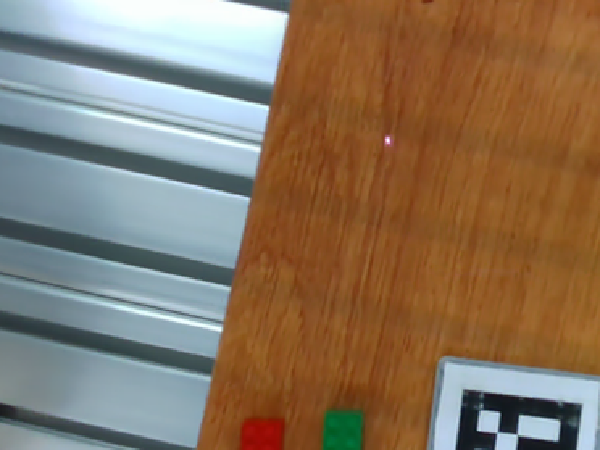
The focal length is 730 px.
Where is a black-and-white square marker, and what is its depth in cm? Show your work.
Location: (512, 413)
Opposite edges: (433, 425), (593, 444)
Size in the image = √((593 − 433)² + (444 − 425)²) = 161 px
True size ≈ 6.7 cm
Distance from the camera = focal length × true size / size in the image = 730 × 6.7 / 161 = 30.4 cm
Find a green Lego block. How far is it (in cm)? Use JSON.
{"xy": [344, 421], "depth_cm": 30.3}
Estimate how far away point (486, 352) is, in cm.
30.9
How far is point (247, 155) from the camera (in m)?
0.313
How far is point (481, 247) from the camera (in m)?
0.308
